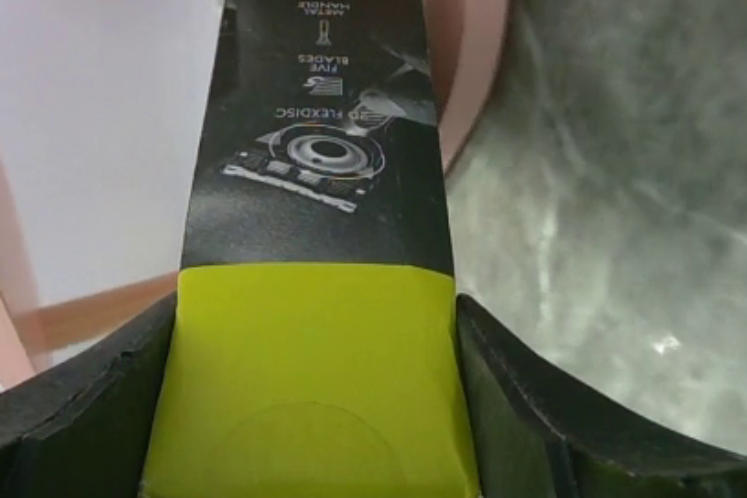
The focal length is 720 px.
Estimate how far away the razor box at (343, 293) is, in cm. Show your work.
Actual size ~ 4.8 cm
Edges: (178, 285), (454, 300)
Apparent size = sqrt((454 - 178)**2 + (300 - 285)**2) = 276 px
Distance from the camera = focal length * actual size / apparent size = 720 * 4.8 / 276 = 12.5 cm
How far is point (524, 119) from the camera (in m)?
0.254
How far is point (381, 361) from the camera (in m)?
0.117
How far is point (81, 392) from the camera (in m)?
0.092
